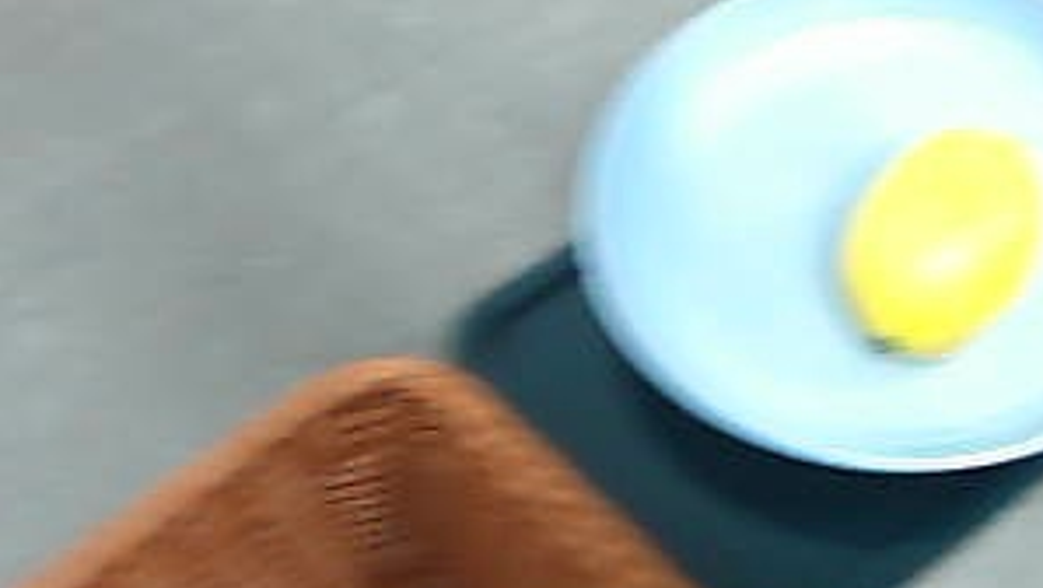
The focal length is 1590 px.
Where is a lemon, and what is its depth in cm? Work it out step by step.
Location: (946, 232)
Opposite edges: (861, 321), (1027, 155)
Size in the image = sqrt((1027 - 861)^2 + (321 - 155)^2) = 235 px
True size: about 7.0 cm
Distance = focal length * true size / size in the image = 1590 * 7.0 / 235 = 47.4 cm
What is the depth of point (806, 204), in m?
0.53
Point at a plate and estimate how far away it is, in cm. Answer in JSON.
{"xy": [736, 148], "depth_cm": 54.3}
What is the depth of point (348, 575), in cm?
46.0
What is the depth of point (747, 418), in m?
0.47
